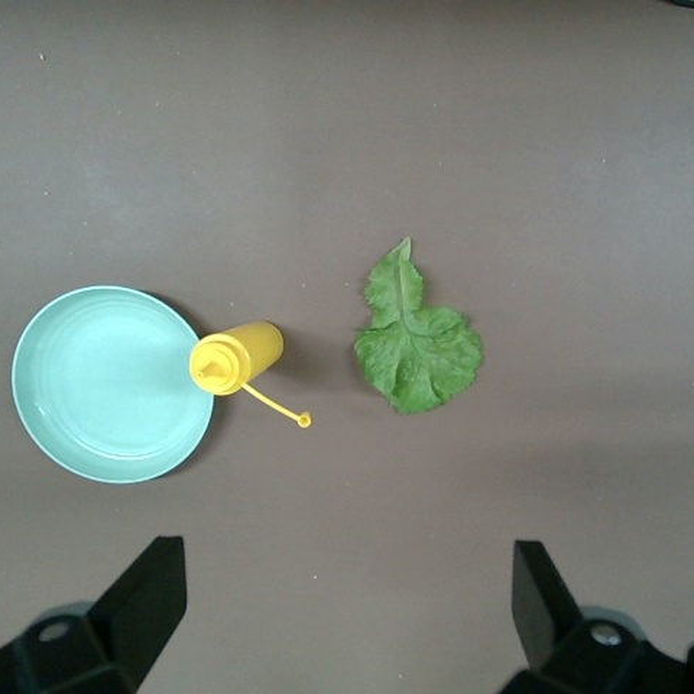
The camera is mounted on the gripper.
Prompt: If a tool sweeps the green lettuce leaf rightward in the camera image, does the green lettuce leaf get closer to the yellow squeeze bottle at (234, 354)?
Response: no

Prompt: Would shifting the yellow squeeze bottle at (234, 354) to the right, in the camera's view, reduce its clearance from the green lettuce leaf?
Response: yes

